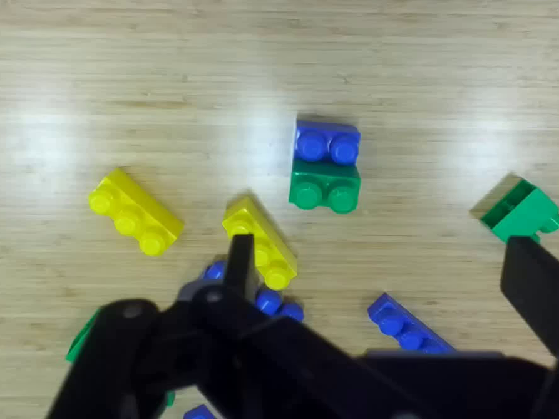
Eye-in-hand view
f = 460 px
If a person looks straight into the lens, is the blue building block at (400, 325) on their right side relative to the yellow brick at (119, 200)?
no

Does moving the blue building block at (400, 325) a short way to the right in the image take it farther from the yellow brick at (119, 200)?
yes

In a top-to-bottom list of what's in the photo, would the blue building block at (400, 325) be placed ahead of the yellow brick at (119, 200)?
no

